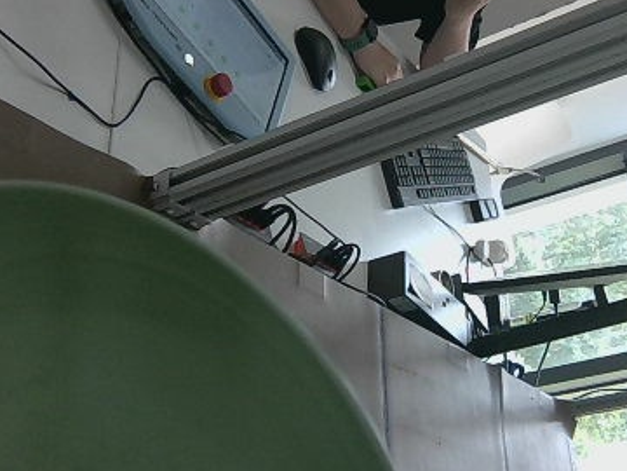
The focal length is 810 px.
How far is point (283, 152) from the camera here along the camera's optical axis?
0.69 meters

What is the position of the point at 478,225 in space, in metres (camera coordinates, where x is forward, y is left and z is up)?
(1.839, -0.379, 0.022)

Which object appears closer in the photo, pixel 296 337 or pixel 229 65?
pixel 296 337

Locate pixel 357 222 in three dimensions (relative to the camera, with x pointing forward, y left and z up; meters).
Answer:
(1.336, -0.074, 0.022)

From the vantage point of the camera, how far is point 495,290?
130.6cm

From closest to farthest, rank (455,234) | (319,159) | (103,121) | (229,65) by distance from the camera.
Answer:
(319,159) → (103,121) → (229,65) → (455,234)

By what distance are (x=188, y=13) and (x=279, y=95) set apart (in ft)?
0.62

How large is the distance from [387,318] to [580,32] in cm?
62.1

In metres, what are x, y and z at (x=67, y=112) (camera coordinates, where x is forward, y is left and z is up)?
(0.862, 0.255, 0.128)

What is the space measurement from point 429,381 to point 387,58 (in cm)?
62.9

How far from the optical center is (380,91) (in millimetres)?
643

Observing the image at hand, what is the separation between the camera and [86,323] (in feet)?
0.72

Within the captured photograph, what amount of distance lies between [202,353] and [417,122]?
0.45 m

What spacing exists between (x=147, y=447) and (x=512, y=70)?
0.45m

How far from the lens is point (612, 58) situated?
55.3 cm

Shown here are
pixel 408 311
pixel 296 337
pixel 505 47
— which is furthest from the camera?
pixel 408 311

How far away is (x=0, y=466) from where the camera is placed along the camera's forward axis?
0.700 ft

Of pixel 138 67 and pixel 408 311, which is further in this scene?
pixel 408 311

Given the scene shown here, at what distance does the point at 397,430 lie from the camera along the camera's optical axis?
1051mm

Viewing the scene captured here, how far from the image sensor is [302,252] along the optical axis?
1114mm

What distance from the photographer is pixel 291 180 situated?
0.71 meters

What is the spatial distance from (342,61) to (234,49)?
39.5cm

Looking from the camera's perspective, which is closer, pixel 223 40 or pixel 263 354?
pixel 263 354
